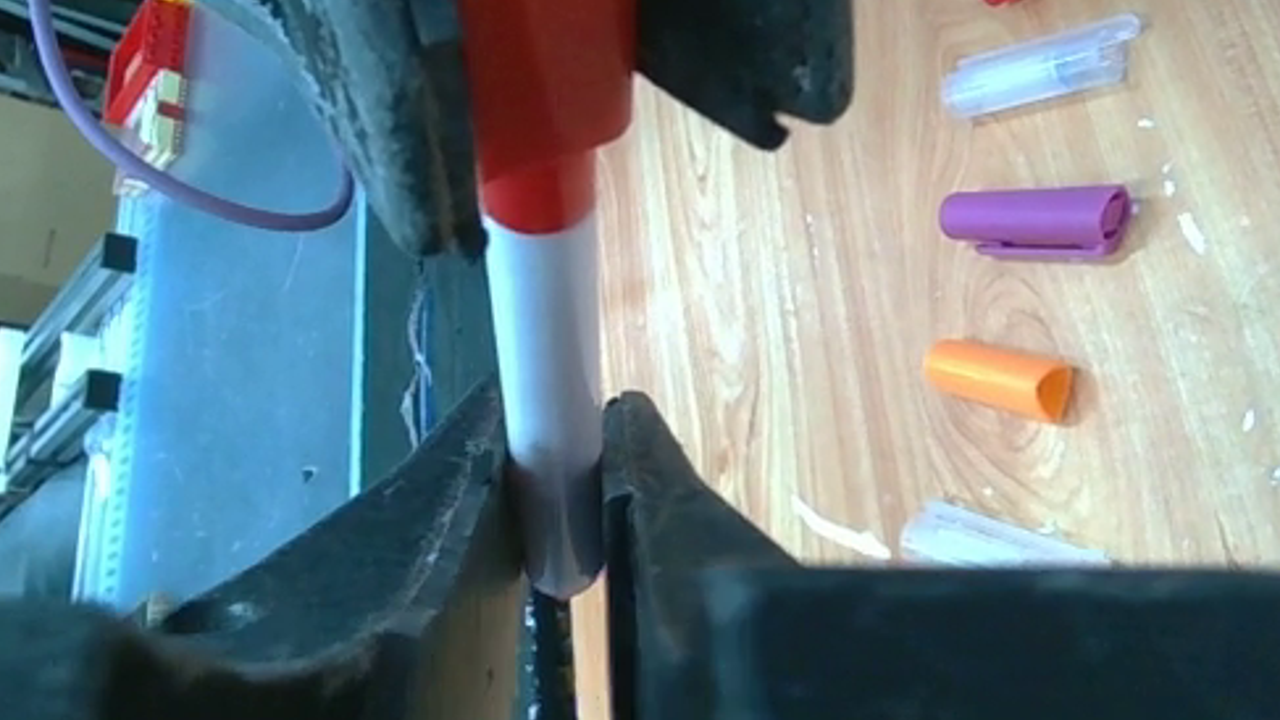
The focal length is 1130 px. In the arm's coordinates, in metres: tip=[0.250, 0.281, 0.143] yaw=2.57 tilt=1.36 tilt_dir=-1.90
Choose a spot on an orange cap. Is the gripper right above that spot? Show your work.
Orange cap: pixel (1002, 379)
Going straight down, the gripper lands at: (1071, 512)
Error right in the picture ≈ -0.005 m
Error up in the picture ≈ 0.026 m
Picture right, in the arm's axes = (cos(yaw), sin(yaw)) = (cos(2.57), sin(2.57)) = (-0.841, 0.541)
Picture up, in the arm's axes = (-sin(yaw), cos(yaw)) = (-0.541, -0.841)
Move = error right × picture right + error up × picture up = -0.005 × (-0.841, 0.541) + 0.026 × (-0.541, -0.841) = (-0.010, -0.025) m
Target = tip + move = (0.250, 0.281) + (-0.010, -0.025) = (0.240, 0.256) m
Distance to move = √((-0.010)² + (-0.025)²) = 0.027 m
Lined up (within 0.02 m)? 0.027 ≥ 0.02, so no
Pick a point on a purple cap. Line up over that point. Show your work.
Purple cap: pixel (1034, 222)
Going straight down, the gripper lands at: (1071, 512)
Error right in the picture ≈ 0.008 m, after correcting for the viewing angle (in raw pixels, the point is left of the landing spot)
Error up in the picture ≈ 0.058 m
Picture right, in the arm's axes = (cos(yaw), sin(yaw)) = (cos(2.57), sin(2.57)) = (-0.841, 0.541)
Picture up, in the arm's axes = (-sin(yaw), cos(yaw)) = (-0.541, -0.841)
Move = error right × picture right + error up × picture up = 0.008 × (-0.841, 0.541) + 0.058 × (-0.541, -0.841) = (-0.038, -0.044) m
Target = tip + move = (0.250, 0.281) + (-0.038, -0.044) = (0.212, 0.237) m
Distance to move = √((-0.038)² + (-0.044)²) = 0.058 m
Lined up to begin with (within 0.02 m)? 0.058 ≥ 0.02, so no
